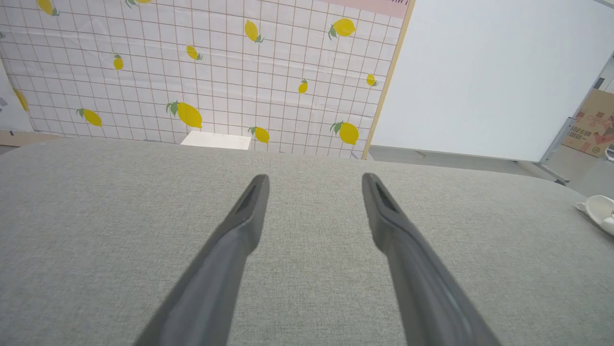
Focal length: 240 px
**Question:** From this vantage point, how far off is pixel (47,205), in inches? Answer in a sentence.
**Answer:** Pixel (47,205) lies at roughly 9.2 in from the camera.

**Question:** What's the depth of pixel (511,297) in this frame, in inches? Answer in a sentence.
**Answer:** The camera sees pixel (511,297) at a depth of 8.6 in.

**Question:** quick q: pixel (300,151) farther from cam than pixel (224,200)?
**Answer:** yes

